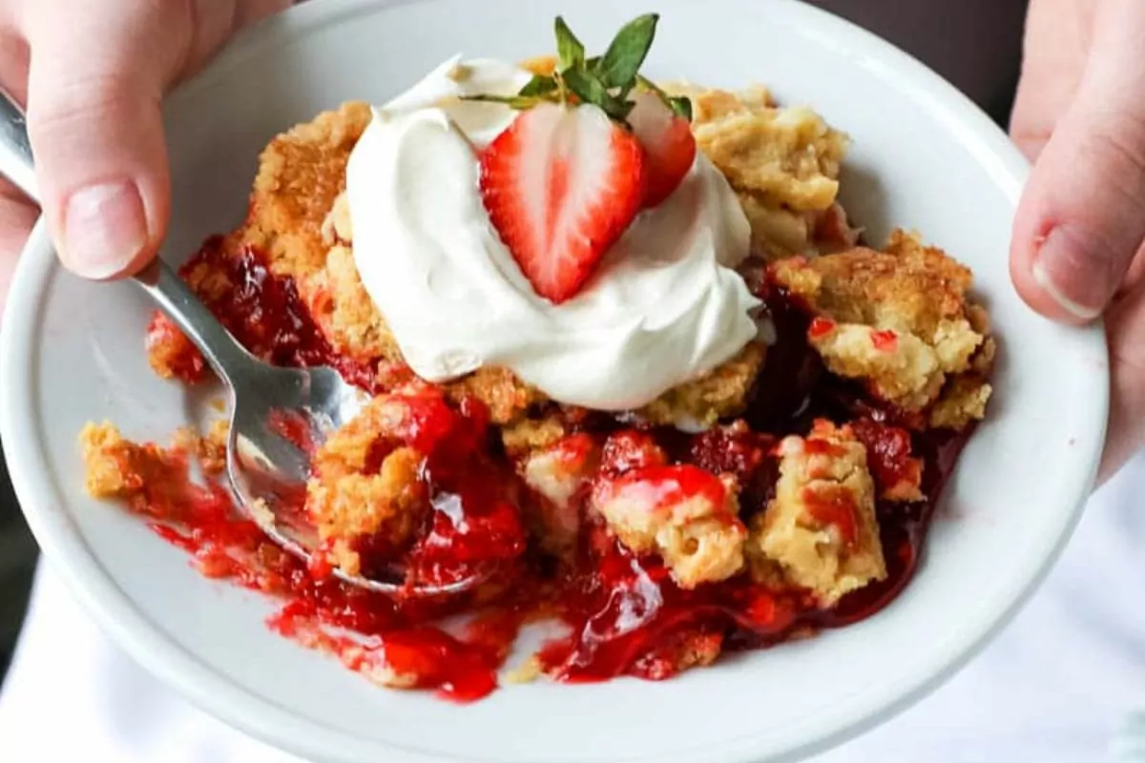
How far is the sliced strawberry at pixel (x=561, y=193) away from the spot at (x=174, y=533)? (Unit: cm) Format: JSON -> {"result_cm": 9.1}
The whipped cream swirl at pixel (x=488, y=292) is how far from the camera? (Unit: cm) Format: JSON -> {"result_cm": 35.7}
What's the depth to the crumbled cake piece at pixel (x=899, y=325)? (Unit: cm) Format: JSON -> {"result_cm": 37.3}
Camera-to-strawberry dump cake at pixel (x=574, y=373) range? (Unit: cm) Format: JSON -> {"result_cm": 35.5}
